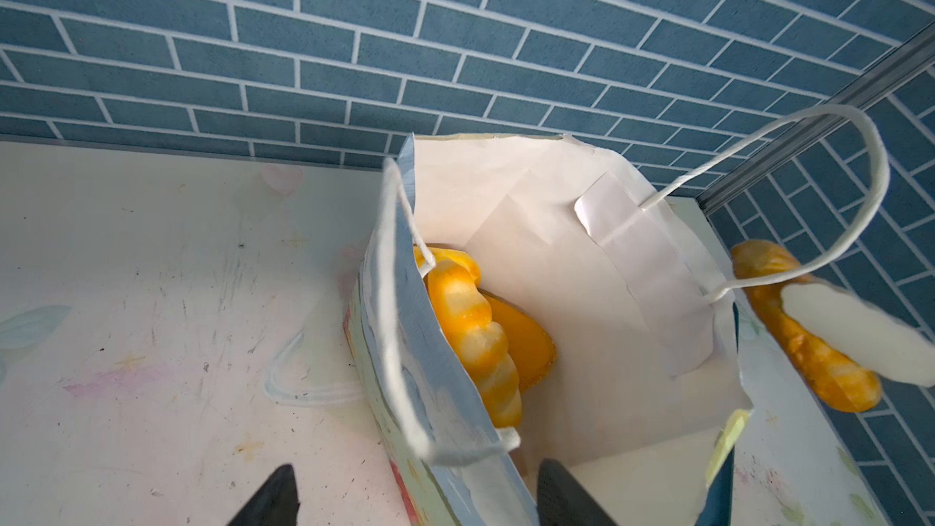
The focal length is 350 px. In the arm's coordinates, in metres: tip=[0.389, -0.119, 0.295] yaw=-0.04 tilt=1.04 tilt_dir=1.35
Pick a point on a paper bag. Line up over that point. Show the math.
Paper bag: at (652, 369)
Going straight down, the gripper lands at: (322, 496)
Error right in the image ≈ 0.167 m
Error up in the image ≈ 0.058 m
Image right, in the arm's axes = (cos(yaw), sin(yaw)) = (cos(-0.04), sin(-0.04)) = (0.999, -0.040)
Image up, in the arm's axes = (-sin(yaw), cos(yaw)) = (0.040, 0.999)
Move = error right × image right + error up × image up = 0.167 × (0.999, -0.040) + 0.058 × (0.040, 0.999) = (0.169, 0.051) m
Target = tip + move = (0.389, -0.119) + (0.169, 0.051) = (0.558, -0.068) m
Length of the move = √(0.169² + 0.051²) = 0.177 m
Already lined up (within 0.02 m)? 0.177 ≥ 0.02, so no
